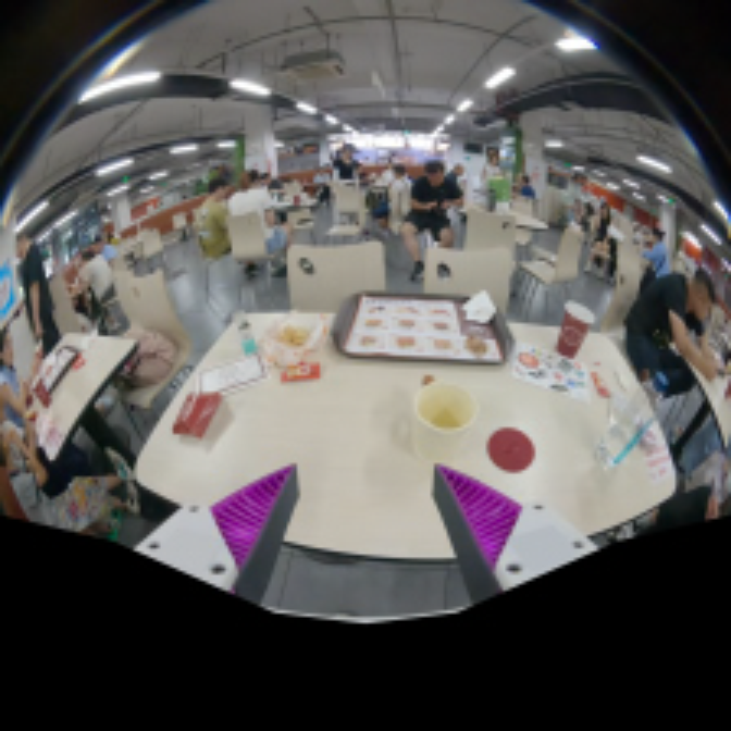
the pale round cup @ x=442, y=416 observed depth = 43.8 cm
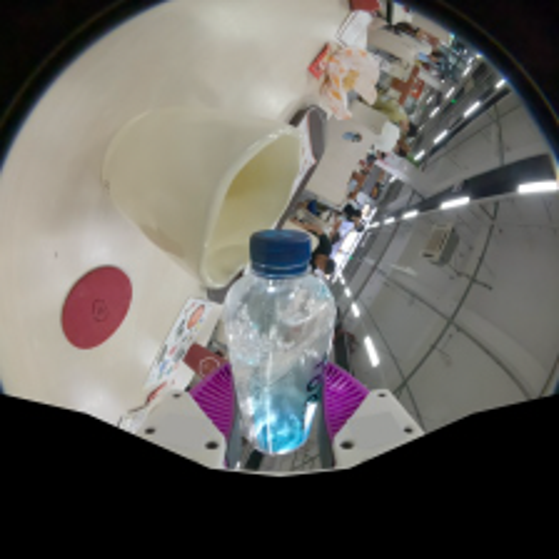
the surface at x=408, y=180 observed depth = 545.4 cm
